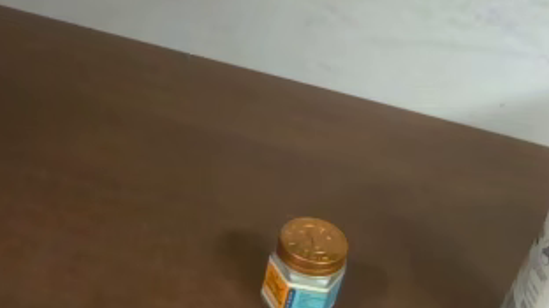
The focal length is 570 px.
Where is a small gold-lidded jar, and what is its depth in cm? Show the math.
Pixel: (305, 271)
Endpoints: (269, 259), (341, 283)
Size in pixels = √((341 − 269)² + (283 − 259)²) = 76 px
Actual size ≈ 4.2 cm
Distance from the camera = focal length × actual size ÷ size in pixels = 570 × 4.2 ÷ 76 = 31.5 cm
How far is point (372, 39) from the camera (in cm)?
61.3
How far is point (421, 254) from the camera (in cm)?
41.5
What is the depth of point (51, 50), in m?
0.58
